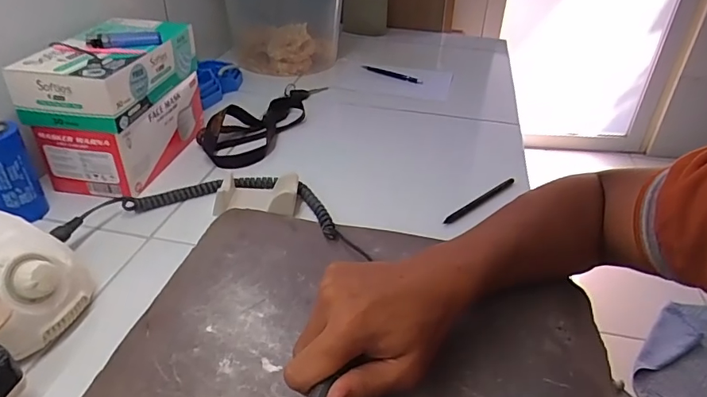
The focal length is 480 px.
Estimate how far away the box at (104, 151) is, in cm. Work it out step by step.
Edge pixels: (46, 172), (203, 120)
Physical size across the view ≈ 21.3 cm
Apparent size = sqrt((203 - 46)^2 + (172 - 120)^2) = 165 px
Depth = focal length * physical size / apparent size = 480 * 21.3 / 165 = 62.0 cm
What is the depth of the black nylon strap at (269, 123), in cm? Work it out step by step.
Edge pixels: (213, 163), (327, 87)
Physical size across the view ≈ 20.7 cm
Apparent size = sqrt((327 - 213)^2 + (163 - 87)^2) = 137 px
Depth = focal length * physical size / apparent size = 480 * 20.7 / 137 = 72.5 cm
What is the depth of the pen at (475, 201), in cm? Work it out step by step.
Edge pixels: (443, 223), (514, 179)
Physical size across the view ≈ 10.0 cm
Apparent size = sqrt((514 - 443)^2 + (223 - 179)^2) = 84 px
Depth = focal length * physical size / apparent size = 480 * 10.0 / 84 = 57.1 cm
